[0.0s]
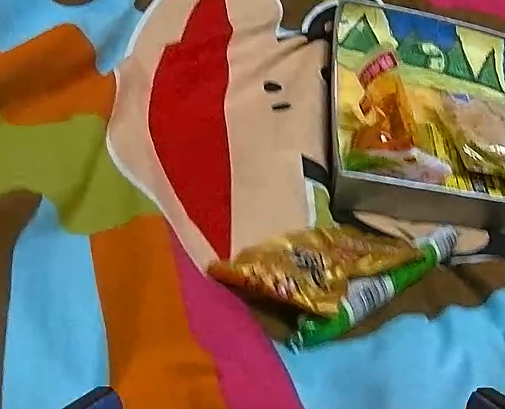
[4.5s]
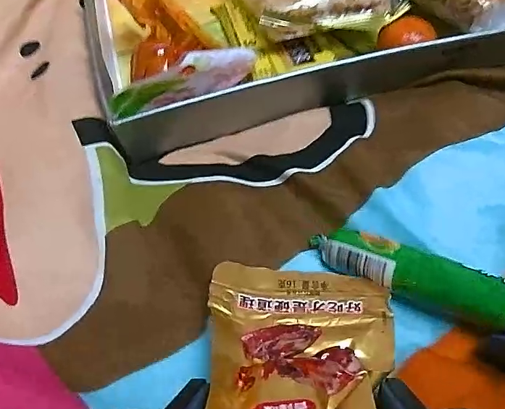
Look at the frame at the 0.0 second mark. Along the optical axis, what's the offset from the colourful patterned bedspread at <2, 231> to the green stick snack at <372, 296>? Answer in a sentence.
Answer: Relative to the colourful patterned bedspread at <2, 231>, the green stick snack at <372, 296> is further back by 5.2 cm.
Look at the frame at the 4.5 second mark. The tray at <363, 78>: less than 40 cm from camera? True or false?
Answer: True.
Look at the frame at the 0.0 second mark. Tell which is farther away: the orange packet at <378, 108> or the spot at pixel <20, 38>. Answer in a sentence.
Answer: Between the orange packet at <378, 108> and the spot at pixel <20, 38>, the object deeper in the scene is the orange packet at <378, 108>.
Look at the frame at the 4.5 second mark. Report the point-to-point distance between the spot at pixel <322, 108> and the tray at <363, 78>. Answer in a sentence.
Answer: The 3D distance between the spot at pixel <322, 108> and the tray at <363, 78> comes to 2.6 cm.
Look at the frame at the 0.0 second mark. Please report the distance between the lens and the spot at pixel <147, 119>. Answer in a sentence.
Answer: The range from the camera to the spot at pixel <147, 119> is 34.0 cm.
